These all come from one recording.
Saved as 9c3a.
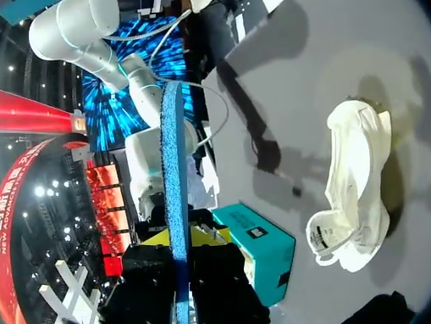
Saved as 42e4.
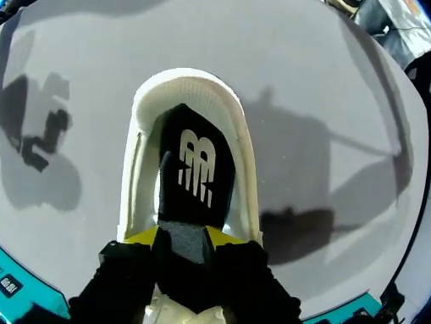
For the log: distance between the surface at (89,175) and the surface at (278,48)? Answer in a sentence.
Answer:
The distance separating the surface at (89,175) and the surface at (278,48) is roughly 27.2 cm.
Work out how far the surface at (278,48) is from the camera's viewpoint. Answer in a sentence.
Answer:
The surface at (278,48) is at a depth of 18.0 cm.
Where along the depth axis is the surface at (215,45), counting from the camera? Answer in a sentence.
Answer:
Relative to the camera, the surface at (215,45) sits at a depth of 17.3 cm.
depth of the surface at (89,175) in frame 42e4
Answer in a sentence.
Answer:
The surface at (89,175) in frame 42e4 has a depth from the camera of 16.7 cm.
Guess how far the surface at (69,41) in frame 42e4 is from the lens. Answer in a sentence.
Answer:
Along the camera's viewing axis, the surface at (69,41) in frame 42e4 is 14.5 cm out.
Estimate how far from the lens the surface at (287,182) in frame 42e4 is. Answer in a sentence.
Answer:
By my estimate, the surface at (287,182) in frame 42e4 is 19.3 cm from the camera.
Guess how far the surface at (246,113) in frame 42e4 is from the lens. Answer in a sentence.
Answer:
Along the camera's viewing axis, the surface at (246,113) in frame 42e4 is 18.2 cm out.
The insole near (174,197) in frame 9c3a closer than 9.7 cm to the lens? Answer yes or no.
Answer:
yes
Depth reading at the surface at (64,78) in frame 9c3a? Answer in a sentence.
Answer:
The camera's distance to the surface at (64,78) in frame 9c3a comes out to 458.4 cm.
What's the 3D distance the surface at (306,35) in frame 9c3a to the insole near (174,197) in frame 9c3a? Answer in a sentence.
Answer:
The real-world distance between the surface at (306,35) in frame 9c3a and the insole near (174,197) in frame 9c3a is approximately 40.6 cm.
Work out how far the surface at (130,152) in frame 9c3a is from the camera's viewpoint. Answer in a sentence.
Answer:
From where the picture was taken, the surface at (130,152) in frame 9c3a is about 37.3 cm away.
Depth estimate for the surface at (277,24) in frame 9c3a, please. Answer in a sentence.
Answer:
The surface at (277,24) in frame 9c3a appears at a camera distance of 33.1 cm.
